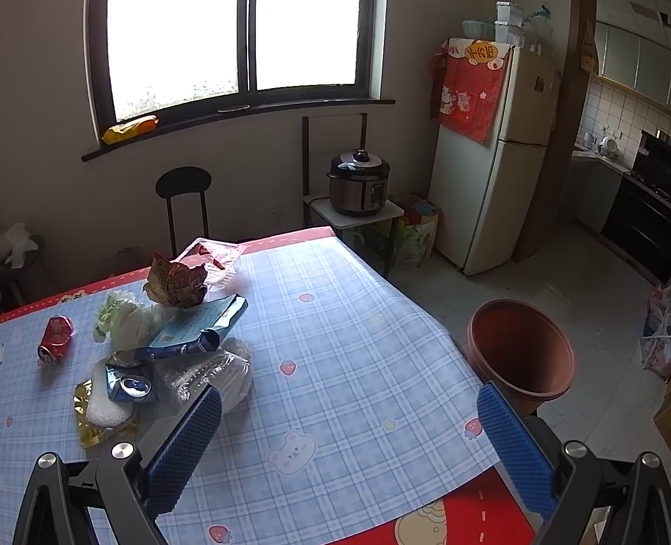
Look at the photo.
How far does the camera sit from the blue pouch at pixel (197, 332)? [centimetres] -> 41.9
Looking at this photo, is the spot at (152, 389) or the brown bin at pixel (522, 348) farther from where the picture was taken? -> brown bin at pixel (522, 348)
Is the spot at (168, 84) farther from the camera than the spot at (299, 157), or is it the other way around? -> spot at (299, 157)
